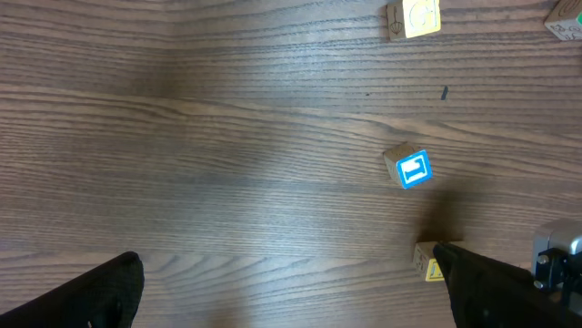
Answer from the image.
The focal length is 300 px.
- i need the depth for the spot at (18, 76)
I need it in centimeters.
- The z-distance from the camera to the spot at (18, 76) is 24.0 cm.
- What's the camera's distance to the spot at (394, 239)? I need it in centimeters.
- The range from the camera to the spot at (394, 239) is 33.5 cm.
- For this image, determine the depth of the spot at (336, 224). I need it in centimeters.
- The camera is separated from the spot at (336, 224) by 32.0 cm.
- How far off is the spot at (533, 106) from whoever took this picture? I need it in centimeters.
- Looking through the camera, the spot at (533, 106) is about 30.2 cm away.
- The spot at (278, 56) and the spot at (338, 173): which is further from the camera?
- Depth comparison of the spot at (278, 56) and the spot at (338, 173): the farther is the spot at (338, 173).
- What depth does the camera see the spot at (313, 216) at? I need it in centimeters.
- The distance from the camera to the spot at (313, 216) is 31.4 cm.
